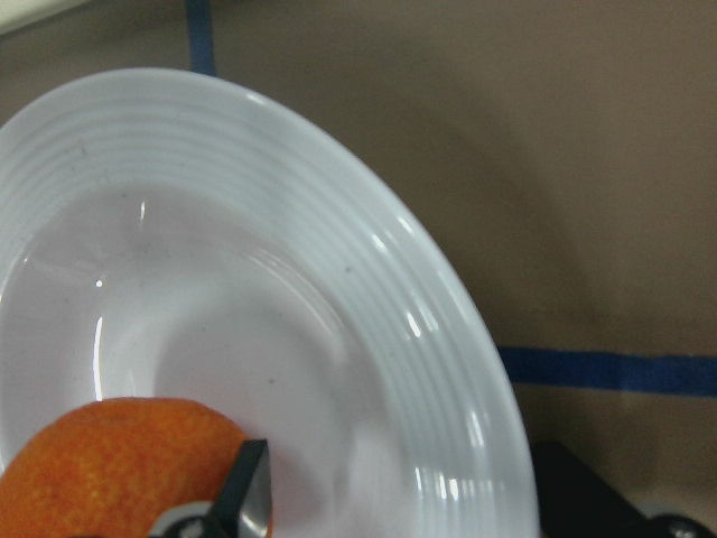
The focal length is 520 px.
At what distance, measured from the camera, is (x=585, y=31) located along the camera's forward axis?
0.123m

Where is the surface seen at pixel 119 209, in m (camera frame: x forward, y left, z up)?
(0.158, 0.073, 0.019)

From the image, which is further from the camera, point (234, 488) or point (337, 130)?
point (337, 130)

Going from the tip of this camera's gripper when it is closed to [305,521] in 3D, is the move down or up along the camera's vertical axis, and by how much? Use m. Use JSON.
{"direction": "down", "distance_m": 0.023}

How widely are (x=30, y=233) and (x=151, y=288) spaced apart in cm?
4.4

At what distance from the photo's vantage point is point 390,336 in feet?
0.394

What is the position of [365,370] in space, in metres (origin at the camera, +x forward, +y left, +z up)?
(0.133, -0.001, -0.025)

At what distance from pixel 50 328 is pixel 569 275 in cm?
17.5

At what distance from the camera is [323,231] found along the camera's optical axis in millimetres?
123

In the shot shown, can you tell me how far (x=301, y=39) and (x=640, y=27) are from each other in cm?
8.9

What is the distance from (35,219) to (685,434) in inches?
7.81

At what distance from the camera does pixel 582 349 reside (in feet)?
0.438

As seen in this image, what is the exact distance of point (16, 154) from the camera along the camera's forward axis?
0.531ft

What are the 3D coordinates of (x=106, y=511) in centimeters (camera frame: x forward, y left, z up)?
(12.1, 5.9, -5.6)

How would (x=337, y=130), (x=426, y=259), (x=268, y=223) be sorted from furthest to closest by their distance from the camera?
1. (x=337, y=130)
2. (x=268, y=223)
3. (x=426, y=259)

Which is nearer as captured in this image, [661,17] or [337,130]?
[661,17]

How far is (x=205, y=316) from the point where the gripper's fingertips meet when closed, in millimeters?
77

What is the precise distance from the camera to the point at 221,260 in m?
0.156

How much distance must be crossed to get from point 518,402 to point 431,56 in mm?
96

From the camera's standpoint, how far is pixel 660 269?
0.406ft

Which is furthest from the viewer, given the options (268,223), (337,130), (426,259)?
(337,130)

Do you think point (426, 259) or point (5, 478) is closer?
point (426, 259)

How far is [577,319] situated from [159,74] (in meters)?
0.123

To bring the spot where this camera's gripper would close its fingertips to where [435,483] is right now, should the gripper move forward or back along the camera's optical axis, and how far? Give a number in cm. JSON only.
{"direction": "back", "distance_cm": 3.7}

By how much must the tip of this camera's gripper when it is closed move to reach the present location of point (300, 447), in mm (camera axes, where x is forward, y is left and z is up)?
(5, 31, 2)

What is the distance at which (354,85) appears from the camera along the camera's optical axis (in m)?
0.148

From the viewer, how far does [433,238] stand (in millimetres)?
145
